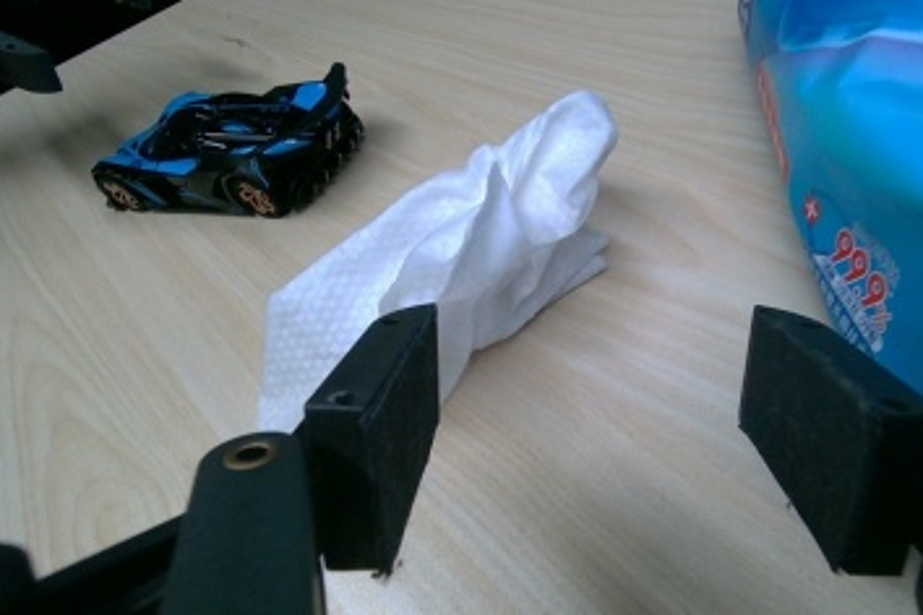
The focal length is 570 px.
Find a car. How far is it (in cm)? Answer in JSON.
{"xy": [238, 152], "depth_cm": 23.3}
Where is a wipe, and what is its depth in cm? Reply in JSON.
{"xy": [921, 84], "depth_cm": 11.1}
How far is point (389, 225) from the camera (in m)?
0.171
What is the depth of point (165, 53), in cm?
43.9
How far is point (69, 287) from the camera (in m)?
0.249
